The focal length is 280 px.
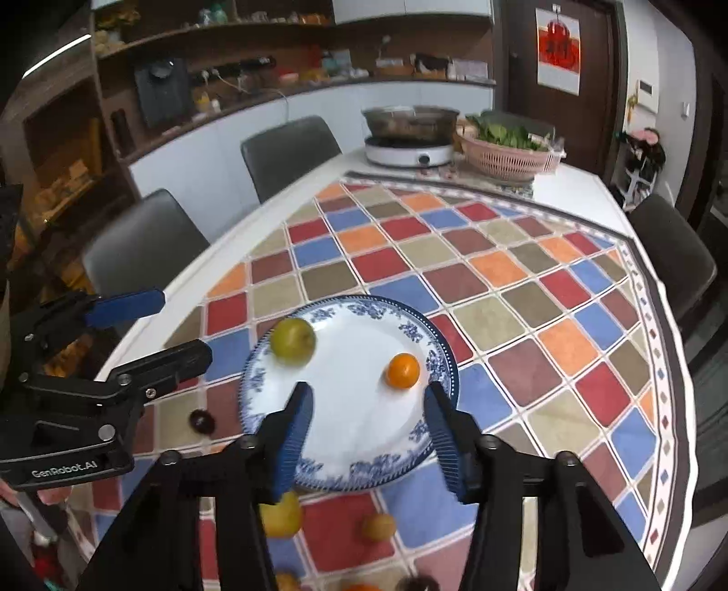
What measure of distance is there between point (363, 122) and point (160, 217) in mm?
1549

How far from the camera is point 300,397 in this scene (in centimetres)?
11.3

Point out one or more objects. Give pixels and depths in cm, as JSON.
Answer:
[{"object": "yellow-green fruit", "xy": [281, 516], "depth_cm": 15.6}, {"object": "blue-and-white plate", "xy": [364, 303], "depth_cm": 32.6}, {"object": "green apple", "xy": [293, 341], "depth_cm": 26.3}, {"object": "small orange", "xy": [402, 370], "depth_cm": 24.8}]

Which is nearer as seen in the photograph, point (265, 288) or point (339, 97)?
point (265, 288)

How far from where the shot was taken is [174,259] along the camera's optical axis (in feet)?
2.234

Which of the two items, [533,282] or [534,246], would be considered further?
[534,246]

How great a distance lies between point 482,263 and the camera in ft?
1.227

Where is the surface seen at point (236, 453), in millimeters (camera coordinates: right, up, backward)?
(-41, -44, -72)

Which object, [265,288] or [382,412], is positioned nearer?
[382,412]

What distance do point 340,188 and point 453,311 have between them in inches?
16.67

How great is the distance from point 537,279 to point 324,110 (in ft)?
4.935

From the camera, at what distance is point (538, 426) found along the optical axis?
216 mm

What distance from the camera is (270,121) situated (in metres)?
0.992

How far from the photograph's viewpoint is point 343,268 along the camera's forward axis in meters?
0.392

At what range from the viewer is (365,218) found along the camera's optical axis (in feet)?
1.586

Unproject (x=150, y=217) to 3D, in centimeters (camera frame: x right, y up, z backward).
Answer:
(-64.2, 28.3, -60.6)

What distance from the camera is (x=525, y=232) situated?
0.424m

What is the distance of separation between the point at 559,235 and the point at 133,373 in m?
0.584
